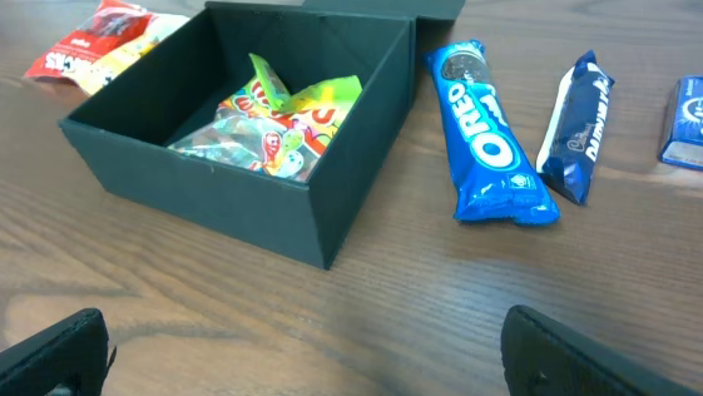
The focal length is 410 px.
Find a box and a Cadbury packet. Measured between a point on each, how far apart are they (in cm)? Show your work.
Box: at (682, 140), depth ≈ 25.9 cm
Cadbury packet: at (570, 148), depth ≈ 26.1 cm
Difference in the image plane ≈ 7.1 cm
Depth difference = 26.1 − 25.9 = 0.2 cm
Total distance = √(difference in the image plane² + depth difference²) = √(7.1² + 0.2²) = 7.1 cm
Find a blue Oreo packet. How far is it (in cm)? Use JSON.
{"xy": [504, 193], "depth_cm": 24.0}
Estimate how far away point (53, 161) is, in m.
0.385
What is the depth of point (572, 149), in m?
0.259
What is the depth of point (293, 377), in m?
0.217
